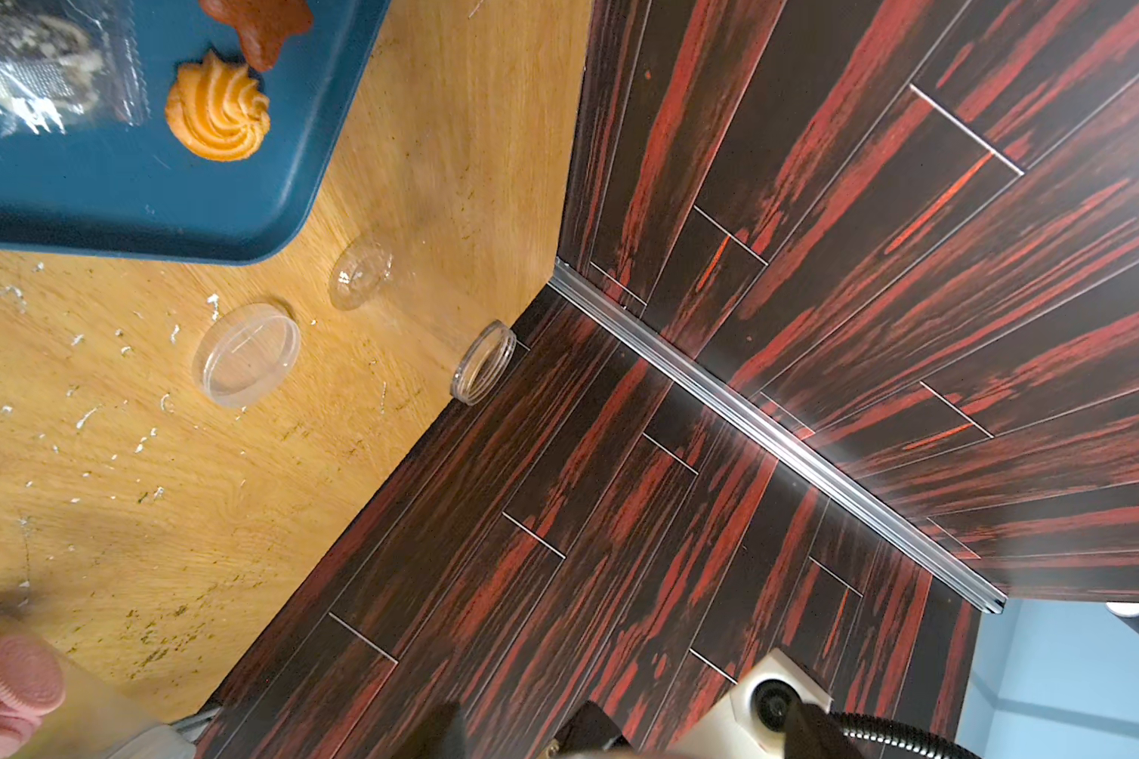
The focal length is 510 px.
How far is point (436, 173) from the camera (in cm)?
39.0
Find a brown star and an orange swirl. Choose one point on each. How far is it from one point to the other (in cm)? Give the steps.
Brown star: pixel (254, 16), depth ≈ 19.5 cm
Orange swirl: pixel (219, 109), depth ≈ 21.0 cm
Offset in the image plane ≈ 3.5 cm
Depth offset = 21.0 − 19.5 = 1.5 cm
Distance = √(offset in the image plane² + depth offset²) = √(3.5² + 1.5²) = 3.8 cm
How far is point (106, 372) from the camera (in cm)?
24.8
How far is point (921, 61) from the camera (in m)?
0.380
